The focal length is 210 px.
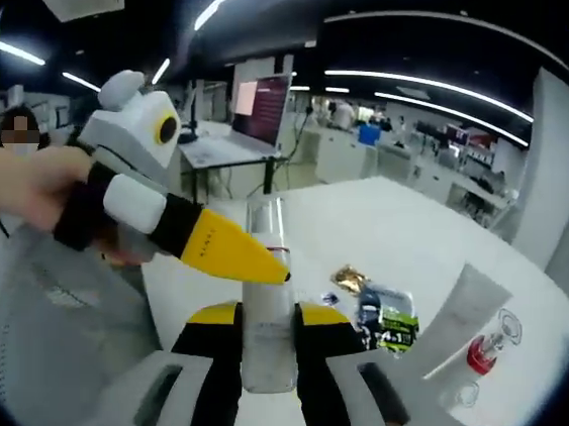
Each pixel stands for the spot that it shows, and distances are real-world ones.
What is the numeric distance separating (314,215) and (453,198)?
7.598ft

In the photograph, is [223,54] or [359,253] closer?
[359,253]

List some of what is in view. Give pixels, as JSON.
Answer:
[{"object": "red-capped bottle", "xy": [482, 355]}, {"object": "clear bottle", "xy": [270, 311]}, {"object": "white tube", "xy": [468, 311]}]

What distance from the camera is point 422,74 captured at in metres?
3.000

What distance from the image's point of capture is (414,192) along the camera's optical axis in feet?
3.187

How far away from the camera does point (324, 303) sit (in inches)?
12.48

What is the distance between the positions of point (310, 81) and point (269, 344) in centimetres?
607.4

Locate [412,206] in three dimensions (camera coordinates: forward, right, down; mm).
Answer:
(780, 537, -25)

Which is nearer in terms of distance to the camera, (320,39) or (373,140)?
(320,39)

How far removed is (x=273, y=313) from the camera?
3.95 inches

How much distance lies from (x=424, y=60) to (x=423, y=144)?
2.116 metres

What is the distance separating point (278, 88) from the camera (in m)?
0.559

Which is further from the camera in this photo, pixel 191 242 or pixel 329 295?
pixel 329 295

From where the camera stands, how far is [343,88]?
4.763m

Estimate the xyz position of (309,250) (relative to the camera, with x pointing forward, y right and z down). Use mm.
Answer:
(444, 53, 80)

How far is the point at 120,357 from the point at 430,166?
2.733 m

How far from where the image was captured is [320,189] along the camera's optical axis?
793 millimetres

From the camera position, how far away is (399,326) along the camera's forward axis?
27.2 centimetres
